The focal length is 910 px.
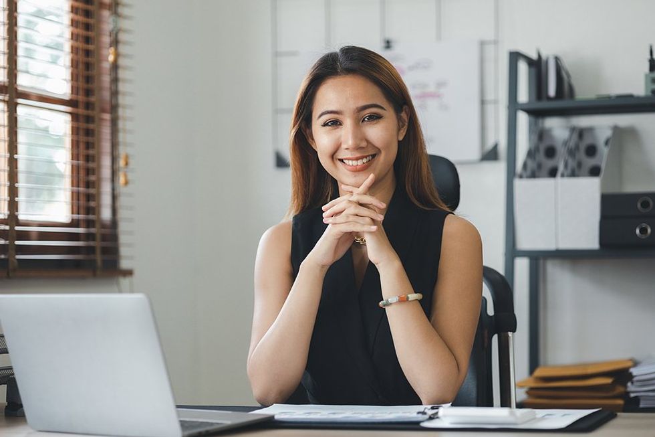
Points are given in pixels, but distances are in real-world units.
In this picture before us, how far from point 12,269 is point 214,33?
4.62ft

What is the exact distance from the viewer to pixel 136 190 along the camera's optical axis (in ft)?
9.98

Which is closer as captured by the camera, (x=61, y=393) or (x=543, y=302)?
(x=61, y=393)

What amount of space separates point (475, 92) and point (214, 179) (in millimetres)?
1026

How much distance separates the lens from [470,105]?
3141 millimetres

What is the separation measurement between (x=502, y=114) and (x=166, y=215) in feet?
4.04

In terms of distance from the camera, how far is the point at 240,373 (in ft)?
11.1

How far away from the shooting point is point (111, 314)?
1.07m

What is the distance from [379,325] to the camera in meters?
1.68

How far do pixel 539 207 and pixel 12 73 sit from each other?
1570 millimetres

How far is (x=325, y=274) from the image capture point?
1.67 metres

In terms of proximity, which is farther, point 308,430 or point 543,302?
point 543,302

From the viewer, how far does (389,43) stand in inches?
127

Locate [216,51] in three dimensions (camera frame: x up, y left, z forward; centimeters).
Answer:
(64, 42, 345)

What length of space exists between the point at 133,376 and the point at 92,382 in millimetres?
75

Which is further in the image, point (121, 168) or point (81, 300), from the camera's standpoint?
point (121, 168)

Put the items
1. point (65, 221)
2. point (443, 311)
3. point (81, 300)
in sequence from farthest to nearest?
point (65, 221)
point (443, 311)
point (81, 300)

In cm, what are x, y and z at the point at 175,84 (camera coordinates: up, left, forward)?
(49, 55, 329)

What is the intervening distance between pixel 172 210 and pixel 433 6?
3.87 ft

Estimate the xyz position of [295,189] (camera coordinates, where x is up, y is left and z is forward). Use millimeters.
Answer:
(60, 66, 1880)

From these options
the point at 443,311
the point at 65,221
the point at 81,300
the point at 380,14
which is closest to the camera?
the point at 81,300

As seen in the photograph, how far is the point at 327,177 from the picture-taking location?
188 cm

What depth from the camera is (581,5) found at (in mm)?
3014
